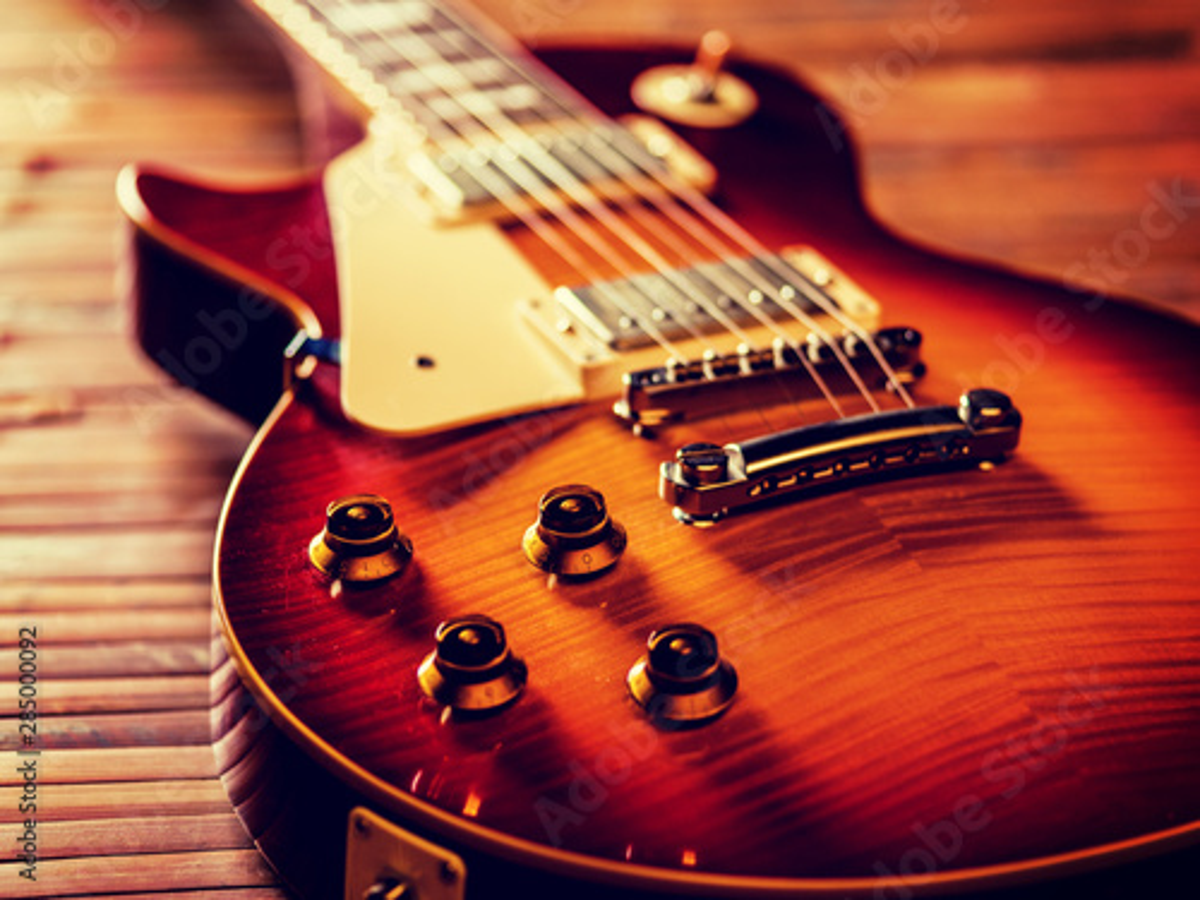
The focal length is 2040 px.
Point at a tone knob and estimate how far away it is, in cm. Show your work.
Position in the image: (471, 666)
Edges: (433, 651), (524, 687)
Size in the image = √((524 - 433)² + (687 - 651)²) = 98 px
Real size ≈ 2.4 cm
Distance = focal length · real size / size in the image = 2040 · 2.4 / 98 = 50.0 cm
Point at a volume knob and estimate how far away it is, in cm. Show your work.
Position in the image: (682, 678)
Edges: (666, 627), (697, 723)
Size in the image = √((697 - 666)² + (723 - 627)²) = 101 px
Real size ≈ 2.4 cm
Distance = focal length · real size / size in the image = 2040 · 2.4 / 101 = 48.5 cm
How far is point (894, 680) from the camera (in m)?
0.501
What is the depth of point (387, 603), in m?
0.523
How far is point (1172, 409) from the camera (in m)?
0.605
